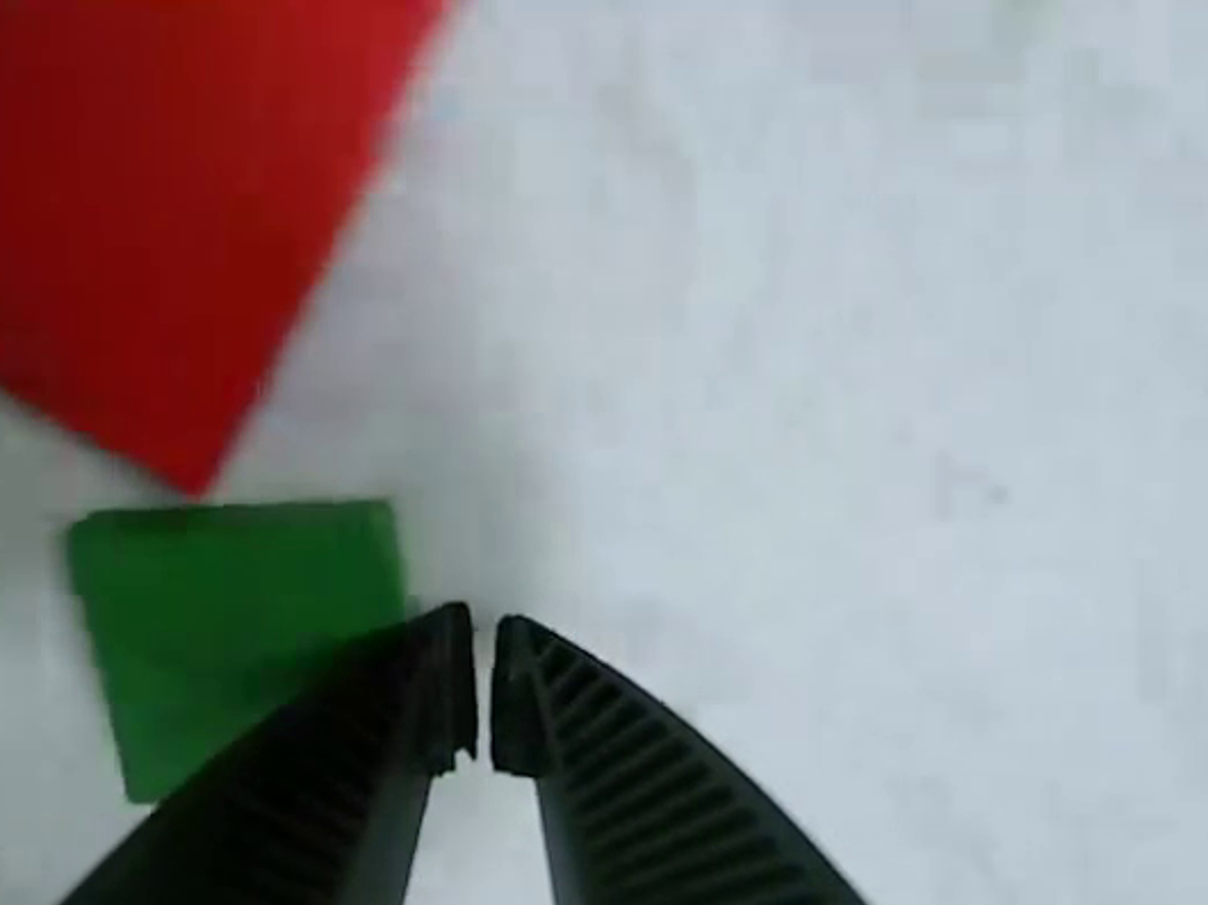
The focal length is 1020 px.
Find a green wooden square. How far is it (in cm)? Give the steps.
Location: (231, 625)
Edge pixels: (94, 665), (402, 583)
Apparent size = sqrt((402 - 94)^2 + (665 - 583)^2) = 319 px
Actual size ≈ 3.6 cm
Distance = focal length * actual size / apparent size = 1020 * 3.6 / 319 = 11.5 cm
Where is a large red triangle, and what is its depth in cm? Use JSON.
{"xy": [108, 192], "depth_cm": 10.2}
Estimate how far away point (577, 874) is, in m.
0.088
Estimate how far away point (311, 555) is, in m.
0.113
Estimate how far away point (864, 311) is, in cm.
11.3
